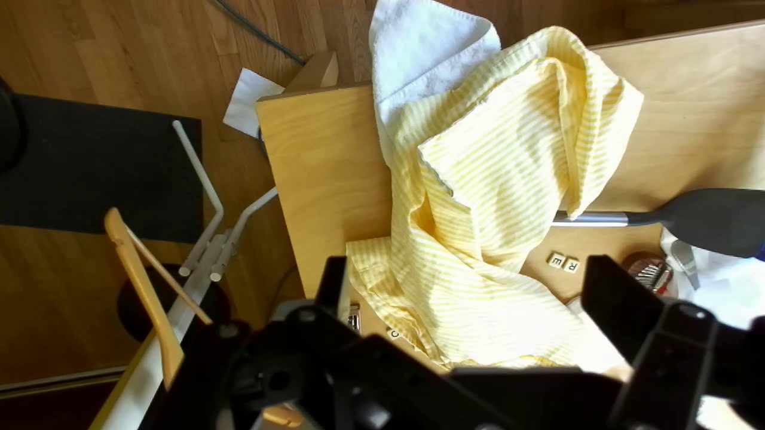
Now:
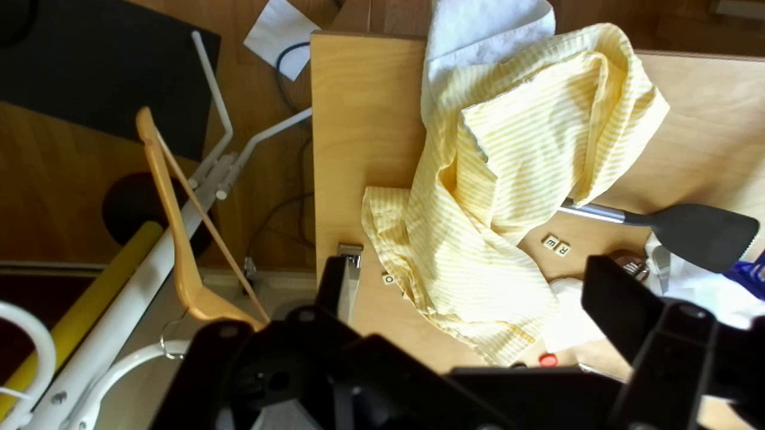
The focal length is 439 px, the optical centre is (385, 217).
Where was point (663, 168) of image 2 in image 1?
[656, 159]
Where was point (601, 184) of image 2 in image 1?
[591, 190]
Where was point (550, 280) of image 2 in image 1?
[566, 302]
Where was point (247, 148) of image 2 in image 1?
[238, 223]
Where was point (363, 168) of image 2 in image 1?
[339, 225]
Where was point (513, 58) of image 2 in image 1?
[464, 82]
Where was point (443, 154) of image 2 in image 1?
[411, 195]
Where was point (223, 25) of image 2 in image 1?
[200, 110]
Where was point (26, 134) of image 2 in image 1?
[34, 251]
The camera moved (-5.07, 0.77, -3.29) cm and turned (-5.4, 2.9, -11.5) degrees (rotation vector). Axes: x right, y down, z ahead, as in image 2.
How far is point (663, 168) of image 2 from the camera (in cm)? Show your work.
Match in image 1: (656, 159)
Lens distortion: small
With the camera's turn undone = (656, 159) rotated by (5.4, -2.9, 11.5) degrees = (639, 171)
Disparity in x = 639 - 663 = -24 px
Pixels from centre = 639 - 385 = 254 px
Depth = (focal length * move right - pixels from centre * move ahead) / disparity = (439 * (-5.07) - 254 * (-3.29)) / (-24) = (-2225.73 - (-835.66)) / (-24) = -1390.07 / (-24) = 57.9 cm
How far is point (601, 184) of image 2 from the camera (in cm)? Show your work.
Match in image 1: (591, 190)
Lens distortion: small
With the camera's turn undone = (591, 190) rotated by (5.4, -2.9, 11.5) degrees = (571, 188)
Disparity in x = 571 - 601 = -30 px
Pixels from centre = 571 - 385 = 186 px
Depth = (focal length * move right - pixels from centre * move ahead) / disparity = (439 * (-5.07) - 186 * (-3.29)) / (-30) = (-2225.73 - (-611.94)) / (-30) = -1613.79 / (-30) = 53.8 cm
